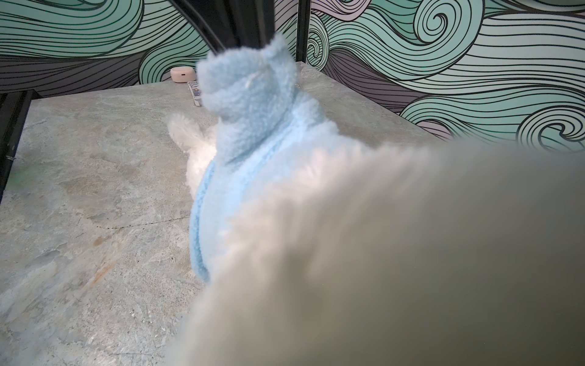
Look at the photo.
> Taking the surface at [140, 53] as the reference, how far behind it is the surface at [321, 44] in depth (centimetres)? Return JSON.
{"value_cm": 17.6}
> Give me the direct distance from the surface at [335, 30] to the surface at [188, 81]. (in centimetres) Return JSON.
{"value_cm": 46.2}
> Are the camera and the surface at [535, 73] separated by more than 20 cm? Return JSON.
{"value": true}
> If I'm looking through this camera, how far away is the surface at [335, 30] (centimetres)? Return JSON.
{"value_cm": 64.8}
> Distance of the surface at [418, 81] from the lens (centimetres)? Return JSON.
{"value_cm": 50.8}
